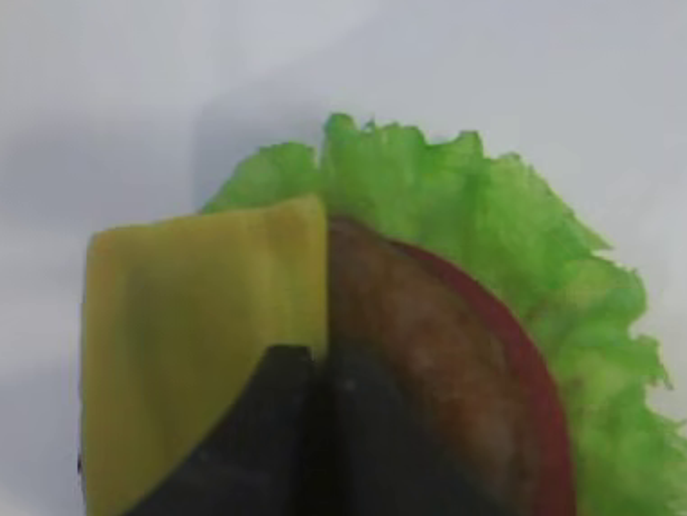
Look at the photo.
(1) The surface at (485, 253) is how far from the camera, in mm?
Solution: about 165 mm
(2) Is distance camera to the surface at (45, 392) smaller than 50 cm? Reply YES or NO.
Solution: YES
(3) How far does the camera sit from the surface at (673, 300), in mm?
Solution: about 176 mm
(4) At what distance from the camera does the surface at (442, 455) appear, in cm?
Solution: about 8.8 cm
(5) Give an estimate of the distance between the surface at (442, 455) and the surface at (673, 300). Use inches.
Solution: about 4.1 in
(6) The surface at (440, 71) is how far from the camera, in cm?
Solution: about 19.3 cm
